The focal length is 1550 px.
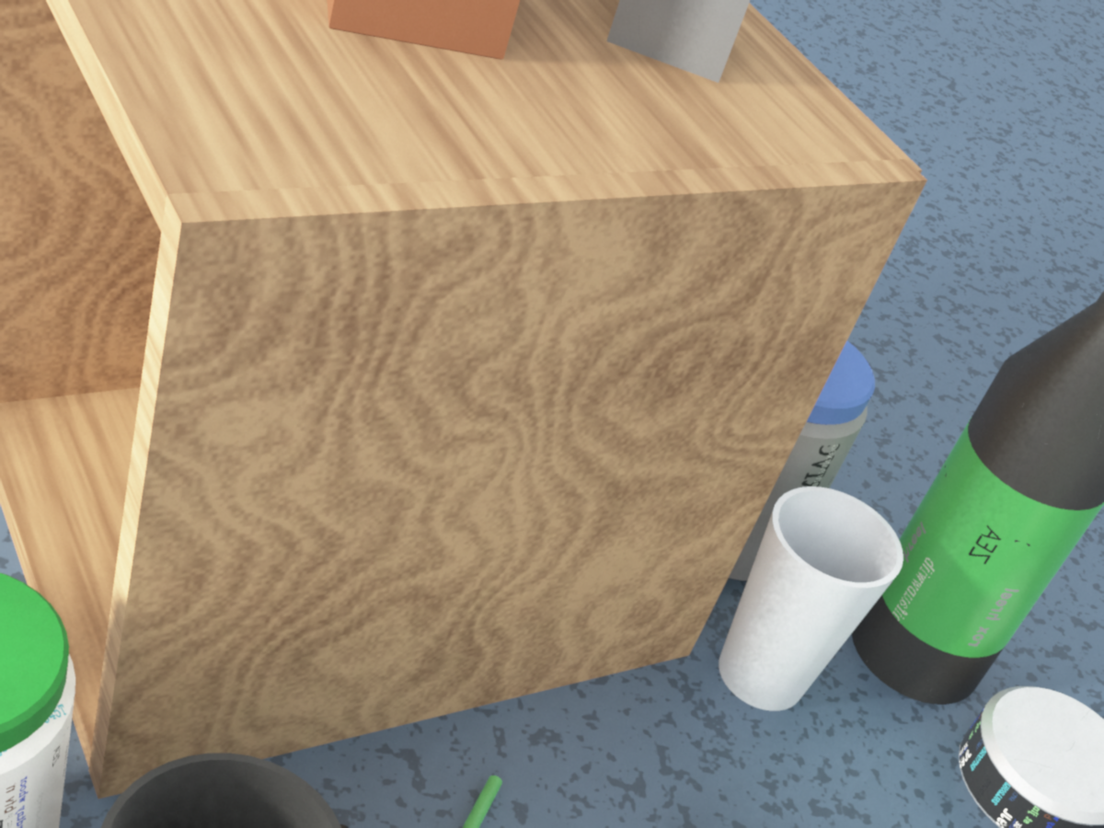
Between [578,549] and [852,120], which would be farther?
[578,549]

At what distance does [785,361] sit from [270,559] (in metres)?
0.234

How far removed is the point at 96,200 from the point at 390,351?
0.843ft

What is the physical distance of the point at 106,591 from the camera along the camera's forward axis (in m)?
0.722

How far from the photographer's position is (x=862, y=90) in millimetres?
1399

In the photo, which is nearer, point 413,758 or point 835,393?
point 413,758

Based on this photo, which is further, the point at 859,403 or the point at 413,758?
the point at 859,403

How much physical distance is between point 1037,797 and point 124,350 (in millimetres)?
513

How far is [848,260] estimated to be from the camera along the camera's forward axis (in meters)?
0.640

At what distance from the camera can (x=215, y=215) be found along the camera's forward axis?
478mm

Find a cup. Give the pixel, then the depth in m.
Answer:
(803,600), 0.739 m

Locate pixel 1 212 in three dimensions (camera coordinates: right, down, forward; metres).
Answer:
(-0.255, -0.093, 0.718)

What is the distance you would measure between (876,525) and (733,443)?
11.8 cm

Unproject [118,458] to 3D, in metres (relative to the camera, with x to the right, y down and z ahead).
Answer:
(-0.220, 0.023, 0.788)

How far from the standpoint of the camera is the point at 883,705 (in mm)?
825

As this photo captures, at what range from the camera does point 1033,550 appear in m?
0.760

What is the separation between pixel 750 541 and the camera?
83.9 centimetres

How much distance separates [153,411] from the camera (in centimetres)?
52.0
